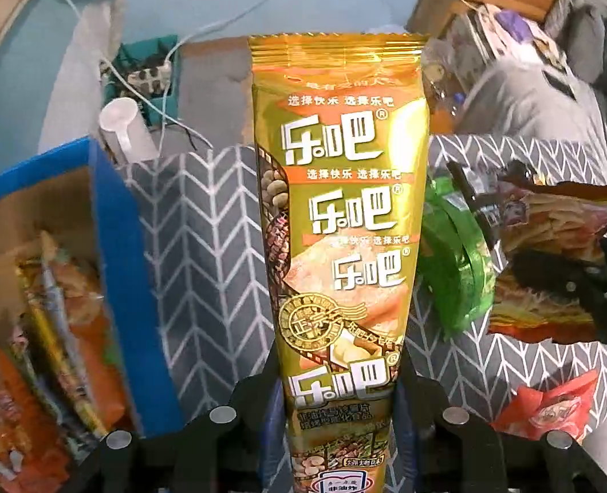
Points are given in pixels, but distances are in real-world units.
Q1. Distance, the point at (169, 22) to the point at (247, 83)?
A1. 40.1 cm

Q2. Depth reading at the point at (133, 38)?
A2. 105.2 cm

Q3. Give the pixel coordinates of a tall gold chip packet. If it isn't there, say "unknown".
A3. (339, 228)

